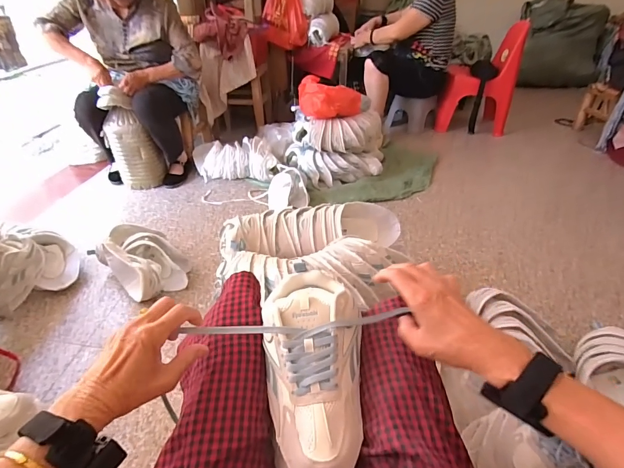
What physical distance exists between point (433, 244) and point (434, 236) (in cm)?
5.1

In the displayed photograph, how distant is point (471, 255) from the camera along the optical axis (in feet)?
4.019

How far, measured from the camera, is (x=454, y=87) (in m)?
1.976

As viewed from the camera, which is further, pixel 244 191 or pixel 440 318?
pixel 244 191

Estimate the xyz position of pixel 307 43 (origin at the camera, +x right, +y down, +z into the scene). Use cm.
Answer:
(-2.8, -106.6, 195.9)

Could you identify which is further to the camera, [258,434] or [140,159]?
[140,159]

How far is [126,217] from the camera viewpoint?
4.644ft

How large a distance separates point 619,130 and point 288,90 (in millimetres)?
1729

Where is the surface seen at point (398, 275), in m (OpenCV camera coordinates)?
(0.103, 0.050, 0.420)

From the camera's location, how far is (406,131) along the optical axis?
2085mm

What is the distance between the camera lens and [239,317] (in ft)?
1.522

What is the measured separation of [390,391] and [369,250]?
45.9 centimetres

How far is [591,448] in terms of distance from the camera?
0.277m

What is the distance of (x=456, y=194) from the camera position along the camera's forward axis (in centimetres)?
153.6

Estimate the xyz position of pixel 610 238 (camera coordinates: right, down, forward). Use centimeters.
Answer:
(109.9, 1.6, 129.4)

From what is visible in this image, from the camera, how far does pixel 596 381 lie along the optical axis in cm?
82.3

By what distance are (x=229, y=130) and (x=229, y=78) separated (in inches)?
16.47

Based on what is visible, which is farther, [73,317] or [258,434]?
[73,317]

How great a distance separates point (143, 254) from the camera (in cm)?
116.5

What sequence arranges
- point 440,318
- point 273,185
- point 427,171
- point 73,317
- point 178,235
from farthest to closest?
point 427,171, point 273,185, point 178,235, point 73,317, point 440,318

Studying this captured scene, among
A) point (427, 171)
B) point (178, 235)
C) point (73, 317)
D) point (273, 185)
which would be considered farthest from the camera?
point (427, 171)

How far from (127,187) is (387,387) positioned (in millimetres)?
1561

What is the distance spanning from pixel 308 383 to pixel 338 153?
1.248m
